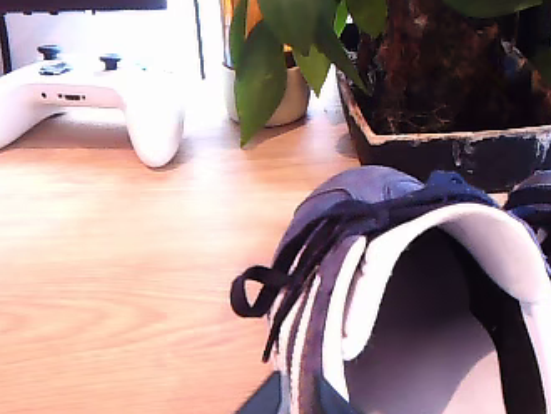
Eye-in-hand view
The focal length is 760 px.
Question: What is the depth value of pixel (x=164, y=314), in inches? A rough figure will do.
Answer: 14 inches.

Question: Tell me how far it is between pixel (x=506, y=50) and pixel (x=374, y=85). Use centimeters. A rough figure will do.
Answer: 10 centimeters.

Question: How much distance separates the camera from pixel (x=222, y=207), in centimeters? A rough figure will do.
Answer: 46 centimeters.

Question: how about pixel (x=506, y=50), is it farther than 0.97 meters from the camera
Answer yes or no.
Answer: No.

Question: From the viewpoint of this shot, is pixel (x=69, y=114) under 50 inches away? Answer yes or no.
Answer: Yes.

